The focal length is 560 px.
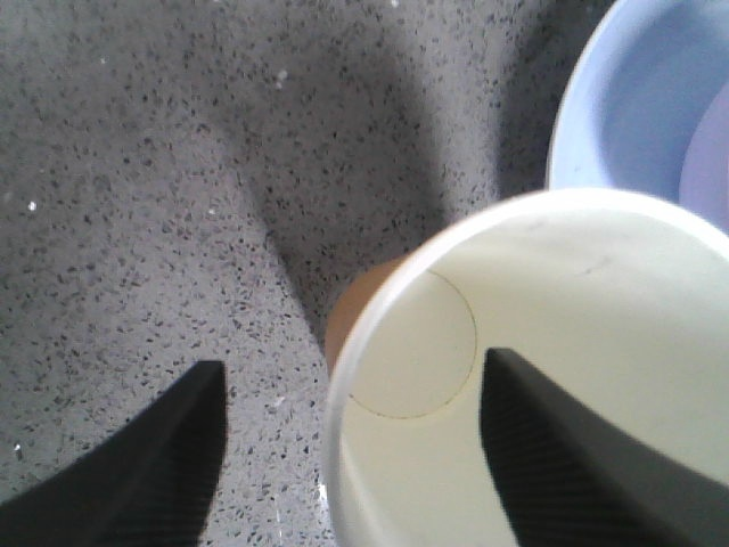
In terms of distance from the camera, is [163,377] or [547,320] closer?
[547,320]

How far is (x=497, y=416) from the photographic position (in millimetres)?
110

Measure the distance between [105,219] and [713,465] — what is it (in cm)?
20.0

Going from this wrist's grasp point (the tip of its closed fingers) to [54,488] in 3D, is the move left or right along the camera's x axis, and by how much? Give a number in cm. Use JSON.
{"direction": "left", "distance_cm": 3.8}

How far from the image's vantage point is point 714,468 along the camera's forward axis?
116mm

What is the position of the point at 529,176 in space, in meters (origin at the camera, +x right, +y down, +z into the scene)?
(0.073, -0.030, 0.231)

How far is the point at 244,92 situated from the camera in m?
0.22

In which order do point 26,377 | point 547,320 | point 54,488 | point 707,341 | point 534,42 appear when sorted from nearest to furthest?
point 54,488
point 707,341
point 547,320
point 26,377
point 534,42

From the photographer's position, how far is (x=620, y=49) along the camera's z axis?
215mm

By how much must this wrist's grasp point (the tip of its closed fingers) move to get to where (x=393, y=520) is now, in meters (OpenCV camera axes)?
(0.010, 0.035, 0.017)

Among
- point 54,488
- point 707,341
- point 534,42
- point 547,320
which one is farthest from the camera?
point 534,42

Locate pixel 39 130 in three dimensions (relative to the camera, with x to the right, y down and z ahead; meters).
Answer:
(-0.115, -0.044, 0.211)

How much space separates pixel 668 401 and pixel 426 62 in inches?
6.04

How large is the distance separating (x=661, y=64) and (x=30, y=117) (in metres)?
0.24

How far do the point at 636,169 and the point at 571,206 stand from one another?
0.480 ft

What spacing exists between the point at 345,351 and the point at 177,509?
36mm

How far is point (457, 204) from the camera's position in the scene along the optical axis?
0.746ft

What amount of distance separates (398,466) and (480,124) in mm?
134

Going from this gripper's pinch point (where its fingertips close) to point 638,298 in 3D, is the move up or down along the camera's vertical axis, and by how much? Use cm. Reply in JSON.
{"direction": "up", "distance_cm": 1.9}

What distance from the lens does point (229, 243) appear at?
0.713 feet

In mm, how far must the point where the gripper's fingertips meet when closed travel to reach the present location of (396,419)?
104

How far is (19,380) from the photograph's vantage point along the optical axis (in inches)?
8.15

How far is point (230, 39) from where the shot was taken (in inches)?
8.64

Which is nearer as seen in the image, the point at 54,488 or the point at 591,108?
the point at 54,488

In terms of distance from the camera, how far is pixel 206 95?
0.22m

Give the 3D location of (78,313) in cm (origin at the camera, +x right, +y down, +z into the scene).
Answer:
(-10.1, 2.4, 21.0)

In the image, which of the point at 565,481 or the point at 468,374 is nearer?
the point at 565,481
